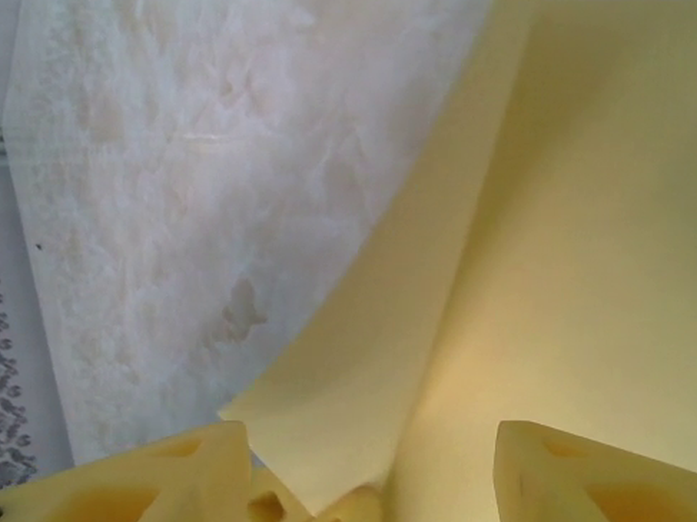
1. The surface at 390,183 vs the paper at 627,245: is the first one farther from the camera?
yes
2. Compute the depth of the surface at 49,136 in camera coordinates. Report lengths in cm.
approx. 55.0 centimeters
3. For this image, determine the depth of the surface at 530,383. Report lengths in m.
approx. 0.152 meters
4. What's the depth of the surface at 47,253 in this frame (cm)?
approx. 62.0 centimeters
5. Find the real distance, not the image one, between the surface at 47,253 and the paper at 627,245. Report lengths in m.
approx. 0.629 meters
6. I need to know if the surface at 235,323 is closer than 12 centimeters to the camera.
no
